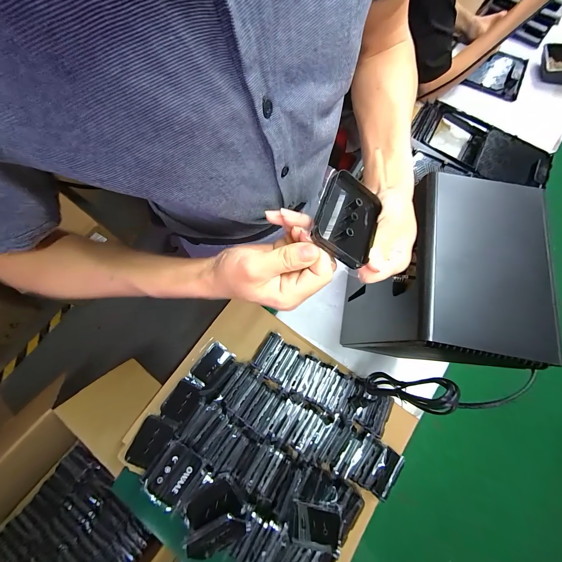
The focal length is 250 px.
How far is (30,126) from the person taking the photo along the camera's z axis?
138mm

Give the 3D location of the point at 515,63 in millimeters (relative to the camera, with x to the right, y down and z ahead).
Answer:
(770, -714, 812)

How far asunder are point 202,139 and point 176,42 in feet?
0.170

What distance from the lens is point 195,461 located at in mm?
446

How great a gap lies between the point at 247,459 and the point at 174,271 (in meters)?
0.399

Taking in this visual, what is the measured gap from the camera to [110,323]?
1337mm

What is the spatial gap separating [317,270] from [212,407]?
1.293ft

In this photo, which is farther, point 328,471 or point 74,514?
point 74,514

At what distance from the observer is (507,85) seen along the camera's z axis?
81.4cm

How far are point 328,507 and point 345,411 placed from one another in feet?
0.517

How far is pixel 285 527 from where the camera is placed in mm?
432

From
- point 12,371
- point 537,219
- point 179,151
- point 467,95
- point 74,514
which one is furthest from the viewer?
point 12,371

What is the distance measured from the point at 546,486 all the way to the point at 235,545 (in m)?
0.746

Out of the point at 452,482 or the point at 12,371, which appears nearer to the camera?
the point at 452,482

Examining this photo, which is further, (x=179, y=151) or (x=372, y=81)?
(x=372, y=81)

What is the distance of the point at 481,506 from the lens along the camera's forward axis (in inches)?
26.27

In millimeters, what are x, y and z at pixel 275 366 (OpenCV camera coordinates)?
(-12, 175, 504)

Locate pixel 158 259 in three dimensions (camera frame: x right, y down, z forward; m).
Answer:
(-0.134, -0.023, 0.270)

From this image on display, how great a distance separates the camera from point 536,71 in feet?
2.722

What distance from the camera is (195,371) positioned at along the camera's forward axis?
520mm

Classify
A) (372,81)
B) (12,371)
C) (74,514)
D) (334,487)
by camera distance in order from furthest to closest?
(12,371) > (74,514) > (334,487) > (372,81)

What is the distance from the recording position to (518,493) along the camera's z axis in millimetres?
629

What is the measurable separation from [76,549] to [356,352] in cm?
94.3
